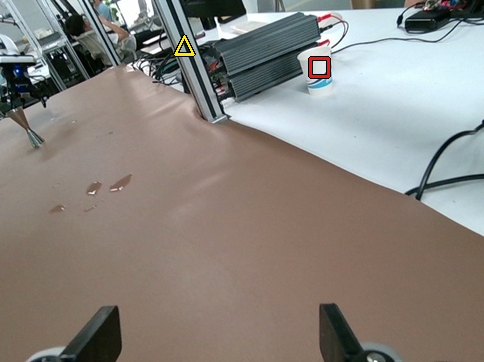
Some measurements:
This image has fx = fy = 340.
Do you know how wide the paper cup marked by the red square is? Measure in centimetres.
5.7 cm
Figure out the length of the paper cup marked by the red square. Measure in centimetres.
10.4 cm
